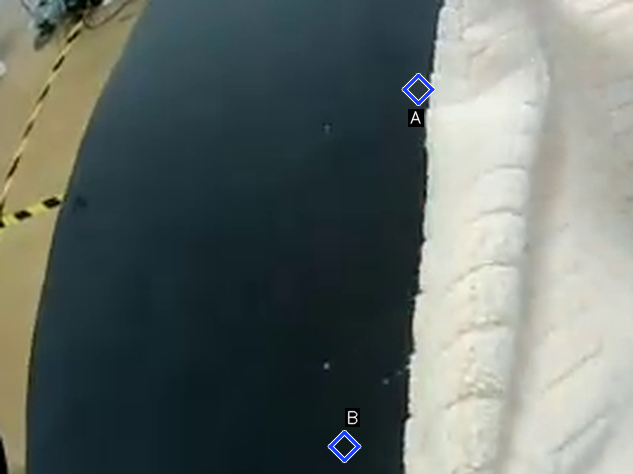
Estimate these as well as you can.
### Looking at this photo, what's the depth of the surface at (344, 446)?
Approx. 19.1 cm

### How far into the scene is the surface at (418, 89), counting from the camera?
Approx. 25.7 cm

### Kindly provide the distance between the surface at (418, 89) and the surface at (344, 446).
Approx. 18.2 cm

